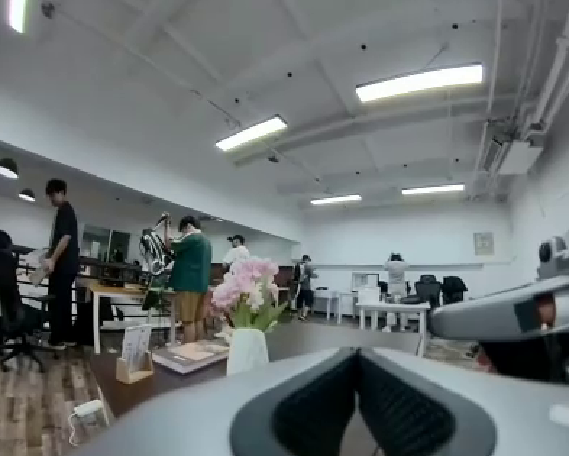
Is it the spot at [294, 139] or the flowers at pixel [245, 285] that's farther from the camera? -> the spot at [294, 139]
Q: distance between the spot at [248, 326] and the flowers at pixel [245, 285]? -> 0.2 ft
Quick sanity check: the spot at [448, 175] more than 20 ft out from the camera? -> no
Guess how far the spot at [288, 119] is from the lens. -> 11.8 ft
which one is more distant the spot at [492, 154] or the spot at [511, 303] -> the spot at [492, 154]
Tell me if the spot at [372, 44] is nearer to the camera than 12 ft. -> yes
